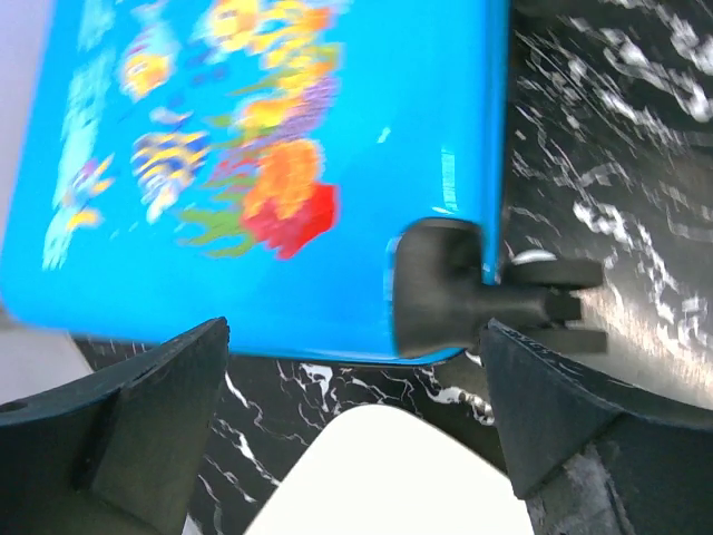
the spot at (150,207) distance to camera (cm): 29.1
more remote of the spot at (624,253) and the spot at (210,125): spot at (624,253)
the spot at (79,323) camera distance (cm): 31.2
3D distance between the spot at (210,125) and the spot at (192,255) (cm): 8.7
